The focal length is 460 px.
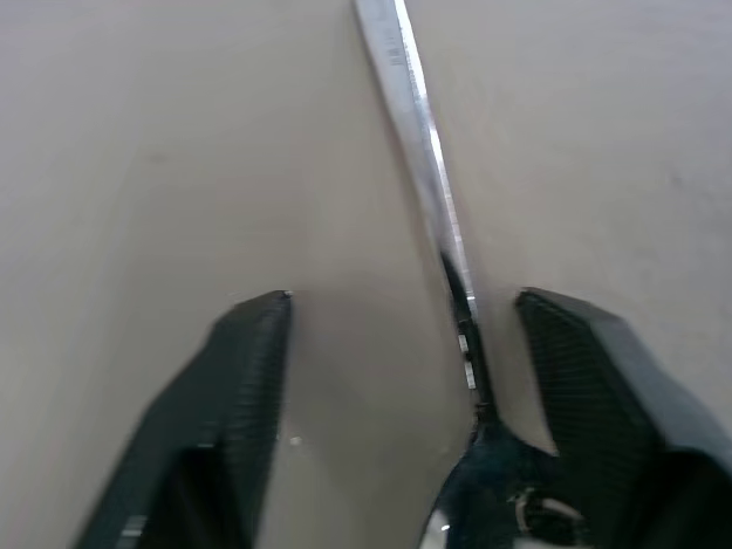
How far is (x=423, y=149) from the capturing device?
0.106 metres

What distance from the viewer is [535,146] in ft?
0.351

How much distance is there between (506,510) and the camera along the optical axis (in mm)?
87

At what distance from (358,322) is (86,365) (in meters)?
0.056

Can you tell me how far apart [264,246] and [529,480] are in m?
0.072

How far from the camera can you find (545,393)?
0.302 ft

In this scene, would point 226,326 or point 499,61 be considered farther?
point 499,61

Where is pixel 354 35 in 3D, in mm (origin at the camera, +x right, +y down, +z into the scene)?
(-3, -61, 117)

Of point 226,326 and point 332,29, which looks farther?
point 332,29

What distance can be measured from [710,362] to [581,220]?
37mm

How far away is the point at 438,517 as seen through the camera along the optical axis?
0.089 metres

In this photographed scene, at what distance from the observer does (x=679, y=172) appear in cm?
10.5

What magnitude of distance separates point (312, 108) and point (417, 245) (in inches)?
1.69

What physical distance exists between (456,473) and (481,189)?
0.061 m

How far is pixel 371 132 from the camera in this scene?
10.9 centimetres

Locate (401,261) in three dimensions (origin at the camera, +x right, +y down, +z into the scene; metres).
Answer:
(0.008, -0.003, 0.101)

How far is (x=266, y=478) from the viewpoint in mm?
82

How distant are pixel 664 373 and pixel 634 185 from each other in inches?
2.11

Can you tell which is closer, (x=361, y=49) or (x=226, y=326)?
(x=226, y=326)

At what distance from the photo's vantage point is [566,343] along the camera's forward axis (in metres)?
0.084

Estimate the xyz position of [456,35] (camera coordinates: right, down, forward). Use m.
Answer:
(0.023, -0.060, 0.116)
